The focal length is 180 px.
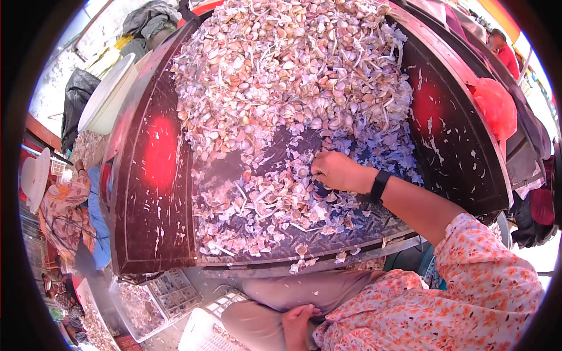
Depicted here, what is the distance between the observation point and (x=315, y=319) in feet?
1.197

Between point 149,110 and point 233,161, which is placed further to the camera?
point 233,161

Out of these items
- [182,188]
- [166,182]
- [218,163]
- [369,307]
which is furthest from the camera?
[218,163]

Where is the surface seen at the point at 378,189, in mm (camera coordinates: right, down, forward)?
(148, 7, 288)

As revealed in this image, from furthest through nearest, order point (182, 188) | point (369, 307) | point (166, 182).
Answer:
1. point (182, 188)
2. point (166, 182)
3. point (369, 307)

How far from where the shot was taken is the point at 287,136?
1.480 ft

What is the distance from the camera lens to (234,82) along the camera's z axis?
38.7cm

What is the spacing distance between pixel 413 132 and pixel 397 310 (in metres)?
0.395

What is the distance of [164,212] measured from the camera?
1.032 feet

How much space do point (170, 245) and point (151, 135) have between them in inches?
9.81

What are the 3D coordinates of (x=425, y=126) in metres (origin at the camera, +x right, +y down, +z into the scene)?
(0.294, -0.130, 0.305)

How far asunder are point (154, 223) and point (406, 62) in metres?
0.653

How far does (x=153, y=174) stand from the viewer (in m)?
0.298

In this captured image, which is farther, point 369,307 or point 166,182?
point 166,182

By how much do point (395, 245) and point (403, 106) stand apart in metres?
0.321

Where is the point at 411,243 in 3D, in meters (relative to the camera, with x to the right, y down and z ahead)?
(0.280, 0.137, 0.343)

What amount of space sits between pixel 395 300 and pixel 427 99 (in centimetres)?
40.3

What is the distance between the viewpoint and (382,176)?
11.31 inches

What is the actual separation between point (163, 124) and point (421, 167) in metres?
0.645

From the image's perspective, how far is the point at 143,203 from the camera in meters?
0.257

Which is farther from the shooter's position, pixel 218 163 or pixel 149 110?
pixel 218 163

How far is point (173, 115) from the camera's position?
38.1cm

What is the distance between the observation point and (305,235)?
1.229ft
